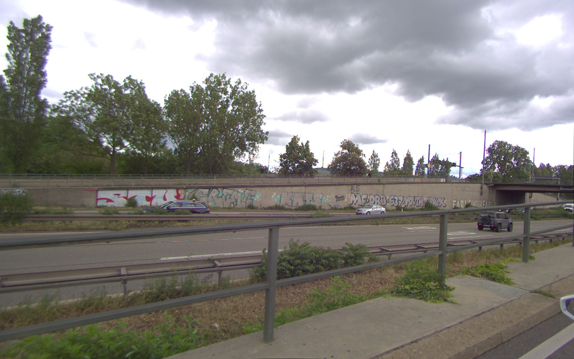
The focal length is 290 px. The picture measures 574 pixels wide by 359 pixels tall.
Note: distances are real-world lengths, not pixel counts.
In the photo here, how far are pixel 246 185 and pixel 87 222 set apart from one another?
21.5 meters

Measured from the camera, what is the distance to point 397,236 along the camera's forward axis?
1836 cm

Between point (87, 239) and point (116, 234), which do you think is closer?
point (87, 239)

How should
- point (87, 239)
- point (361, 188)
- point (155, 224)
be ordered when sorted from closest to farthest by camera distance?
point (87, 239) < point (155, 224) < point (361, 188)

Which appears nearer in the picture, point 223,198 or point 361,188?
point 223,198

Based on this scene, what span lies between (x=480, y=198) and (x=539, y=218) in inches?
1074

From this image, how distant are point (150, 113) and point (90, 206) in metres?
18.5

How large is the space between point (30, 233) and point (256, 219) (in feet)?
38.5

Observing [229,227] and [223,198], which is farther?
[223,198]

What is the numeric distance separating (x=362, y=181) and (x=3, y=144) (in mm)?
46945

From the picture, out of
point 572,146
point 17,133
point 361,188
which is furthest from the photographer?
point 572,146

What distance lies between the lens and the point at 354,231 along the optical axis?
20.0 meters

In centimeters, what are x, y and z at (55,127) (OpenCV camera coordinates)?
(-2676, -595, 3371)

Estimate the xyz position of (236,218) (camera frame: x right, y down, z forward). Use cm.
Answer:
(-364, 243, 2020)

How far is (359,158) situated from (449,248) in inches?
1837

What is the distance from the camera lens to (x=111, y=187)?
94.0 ft

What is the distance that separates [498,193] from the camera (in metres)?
74.9

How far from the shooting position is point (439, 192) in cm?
5940

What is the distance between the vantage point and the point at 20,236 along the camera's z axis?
1263 centimetres

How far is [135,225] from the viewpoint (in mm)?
16682

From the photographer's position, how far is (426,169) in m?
78.6

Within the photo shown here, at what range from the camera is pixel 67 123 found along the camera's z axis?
34.4 meters

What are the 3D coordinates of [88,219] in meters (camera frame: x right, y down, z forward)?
(-10.89, 1.94, 15.97)
